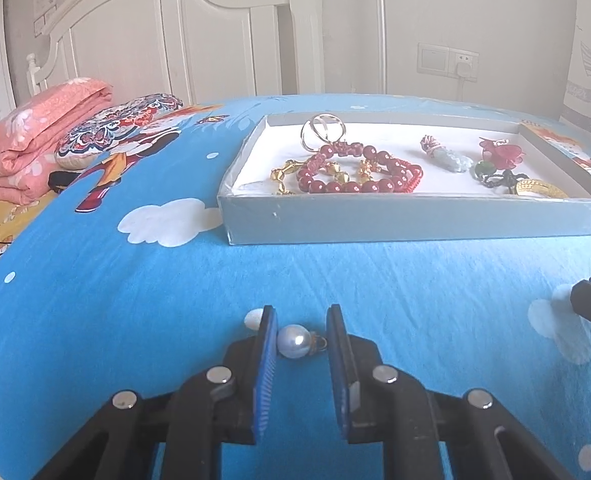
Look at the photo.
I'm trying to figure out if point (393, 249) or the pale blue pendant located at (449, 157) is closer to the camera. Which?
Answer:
point (393, 249)
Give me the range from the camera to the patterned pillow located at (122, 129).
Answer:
58.0 cm
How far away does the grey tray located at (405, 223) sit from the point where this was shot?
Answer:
16.3 cm
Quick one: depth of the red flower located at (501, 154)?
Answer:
22.7 cm
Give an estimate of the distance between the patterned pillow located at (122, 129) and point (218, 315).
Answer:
62.4 cm
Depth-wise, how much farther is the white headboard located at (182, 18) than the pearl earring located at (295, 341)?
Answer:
63.5 cm
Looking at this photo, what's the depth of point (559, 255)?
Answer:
14.9 cm
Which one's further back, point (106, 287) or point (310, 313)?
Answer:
point (106, 287)
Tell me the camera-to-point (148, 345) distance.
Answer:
12.7 cm
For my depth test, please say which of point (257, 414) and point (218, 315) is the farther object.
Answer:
point (218, 315)
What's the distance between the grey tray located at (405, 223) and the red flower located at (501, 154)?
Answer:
15.4 cm
